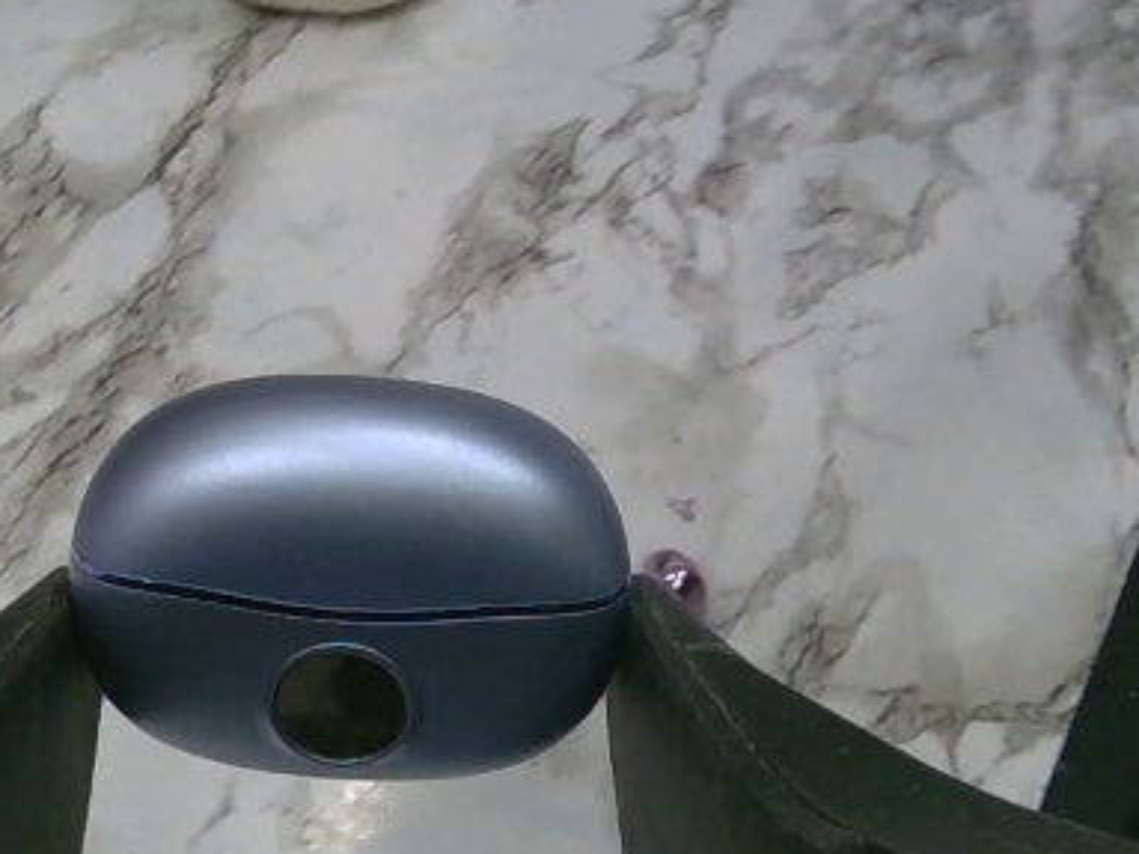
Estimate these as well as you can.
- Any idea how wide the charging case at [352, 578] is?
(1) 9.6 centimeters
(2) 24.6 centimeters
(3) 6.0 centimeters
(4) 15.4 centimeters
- (3) 6.0 centimeters
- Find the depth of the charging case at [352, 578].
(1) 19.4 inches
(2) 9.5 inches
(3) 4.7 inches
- (3) 4.7 inches
